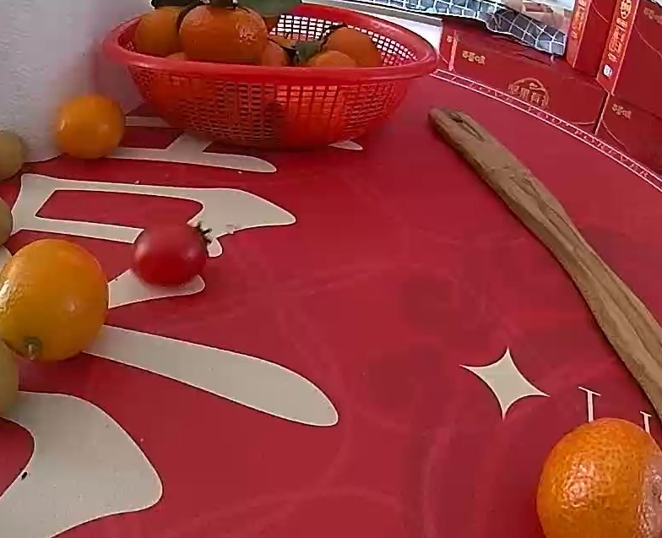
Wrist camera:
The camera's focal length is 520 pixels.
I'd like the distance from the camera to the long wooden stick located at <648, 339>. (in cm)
17.0 centimeters

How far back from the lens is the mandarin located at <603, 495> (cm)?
9.5 centimeters

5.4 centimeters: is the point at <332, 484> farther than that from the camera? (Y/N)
Y

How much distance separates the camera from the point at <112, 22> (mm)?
240 millimeters

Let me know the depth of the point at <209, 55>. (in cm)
22.3 centimeters

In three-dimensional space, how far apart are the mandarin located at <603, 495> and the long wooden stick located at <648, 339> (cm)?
9.8 centimeters

